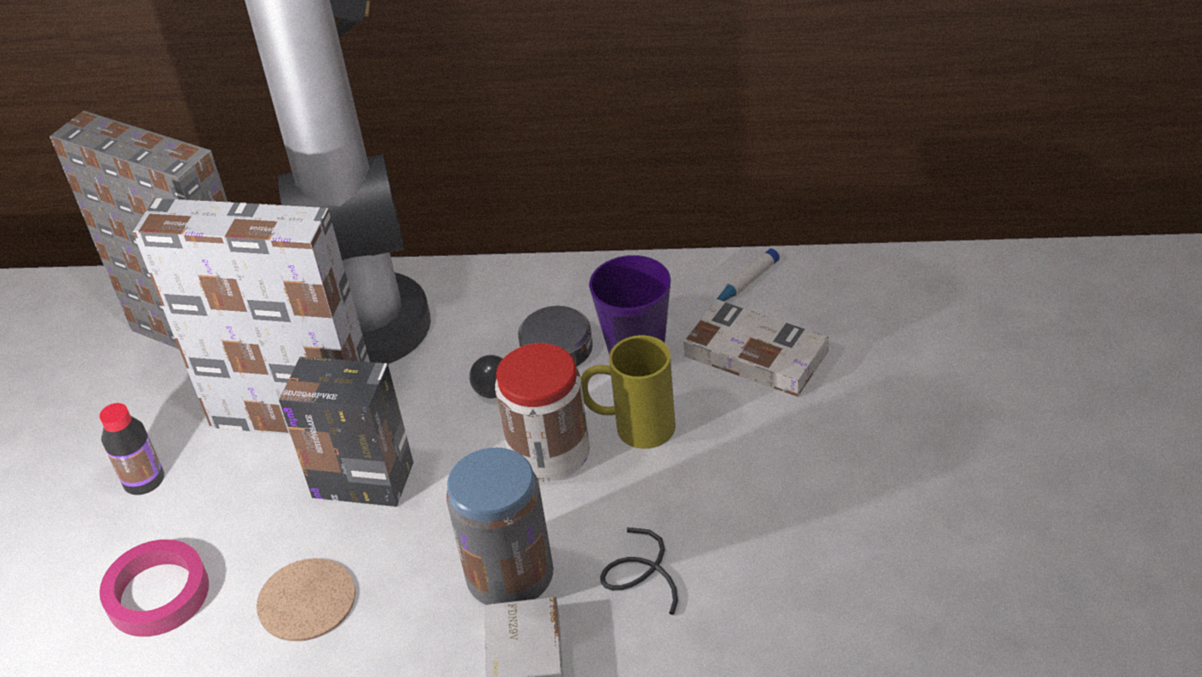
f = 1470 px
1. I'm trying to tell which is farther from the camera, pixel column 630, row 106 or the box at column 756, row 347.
Pixel column 630, row 106.
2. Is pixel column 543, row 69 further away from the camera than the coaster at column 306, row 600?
Yes.
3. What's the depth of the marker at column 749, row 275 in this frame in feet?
5.8 feet.
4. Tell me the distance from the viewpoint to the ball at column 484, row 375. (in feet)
5.4 feet.
